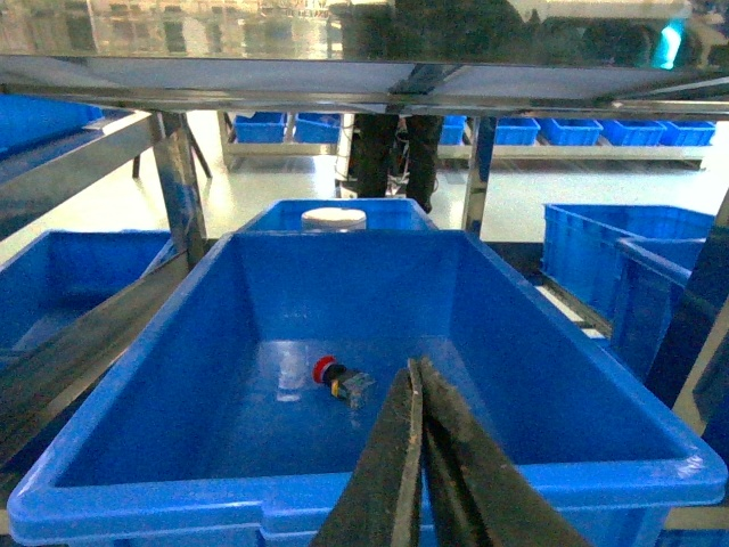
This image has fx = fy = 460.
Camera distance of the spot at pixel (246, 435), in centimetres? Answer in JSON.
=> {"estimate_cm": 50.6}
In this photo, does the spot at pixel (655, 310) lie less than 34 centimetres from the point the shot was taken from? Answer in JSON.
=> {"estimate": false}
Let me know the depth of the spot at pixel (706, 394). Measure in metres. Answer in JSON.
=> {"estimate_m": 0.352}
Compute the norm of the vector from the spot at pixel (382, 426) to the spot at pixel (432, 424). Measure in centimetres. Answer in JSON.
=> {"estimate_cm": 0.9}
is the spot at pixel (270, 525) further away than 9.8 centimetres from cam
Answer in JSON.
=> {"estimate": true}
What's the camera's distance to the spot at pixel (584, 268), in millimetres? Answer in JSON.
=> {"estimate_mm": 901}
